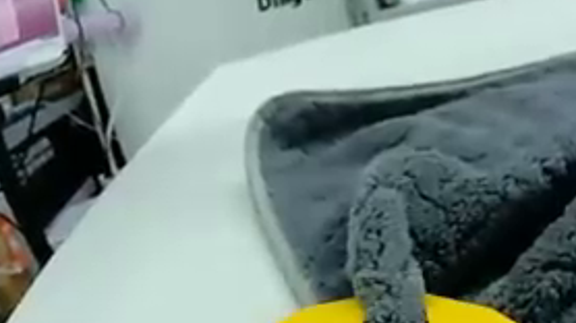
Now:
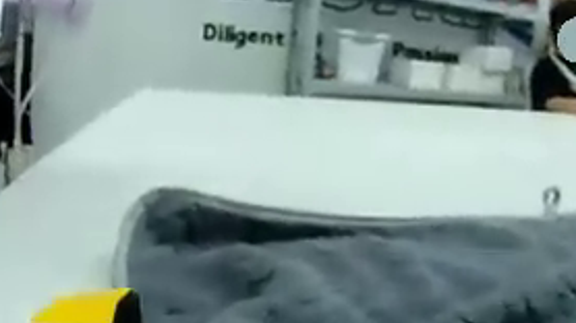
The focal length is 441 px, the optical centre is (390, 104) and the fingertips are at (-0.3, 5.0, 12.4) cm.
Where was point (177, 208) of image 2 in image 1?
[296, 111]
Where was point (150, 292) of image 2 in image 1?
[293, 192]
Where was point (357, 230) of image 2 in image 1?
[471, 90]
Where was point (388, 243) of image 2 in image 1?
[505, 90]
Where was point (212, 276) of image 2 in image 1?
[349, 155]
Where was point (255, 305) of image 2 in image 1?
[402, 148]
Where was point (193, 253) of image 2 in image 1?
[323, 149]
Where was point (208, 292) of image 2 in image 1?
[350, 167]
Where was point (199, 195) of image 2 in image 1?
[315, 94]
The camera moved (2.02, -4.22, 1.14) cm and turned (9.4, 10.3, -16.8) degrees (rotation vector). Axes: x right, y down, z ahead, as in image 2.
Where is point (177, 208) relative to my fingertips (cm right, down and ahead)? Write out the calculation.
Same point in image 1: (296, 111)
Lens distortion: too large to triangulate
Depth ≈ 24.9 cm
Right of the camera ≈ -13.4 cm
Down from the camera ≈ 6.5 cm
Offset = (right, down, depth) - fingertips = (-13.4, 6.5, 24.9) - (-0.3, 5.0, 12.4) = (-13.1, 1.5, 12.5) cm
Between the fingers? no
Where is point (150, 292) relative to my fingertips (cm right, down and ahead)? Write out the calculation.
Same point in image 1: (293, 192)
Lens distortion: too large to triangulate
Depth ≈ 18.7 cm
Right of the camera ≈ -12.3 cm
Down from the camera ≈ 9.7 cm
Offset = (right, down, depth) - fingertips = (-12.3, 9.7, 18.7) - (-0.3, 5.0, 12.4) = (-12.0, 4.7, 6.3) cm
Between the fingers? no
